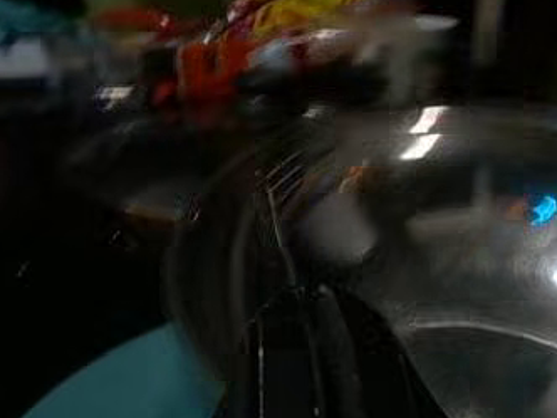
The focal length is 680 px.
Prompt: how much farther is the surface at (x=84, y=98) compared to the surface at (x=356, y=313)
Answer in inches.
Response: 18 inches.

